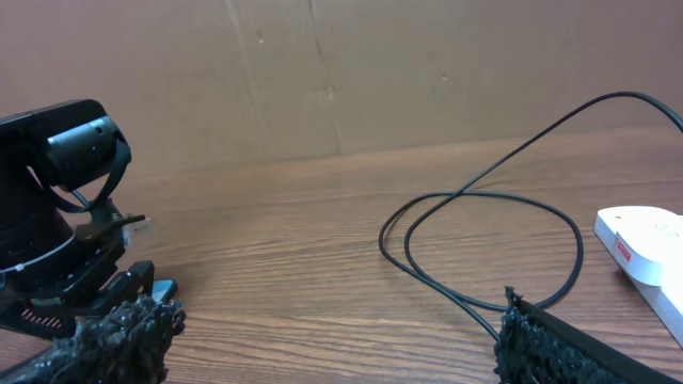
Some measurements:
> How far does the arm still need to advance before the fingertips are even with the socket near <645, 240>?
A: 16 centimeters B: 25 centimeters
A
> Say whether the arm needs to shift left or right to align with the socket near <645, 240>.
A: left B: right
B
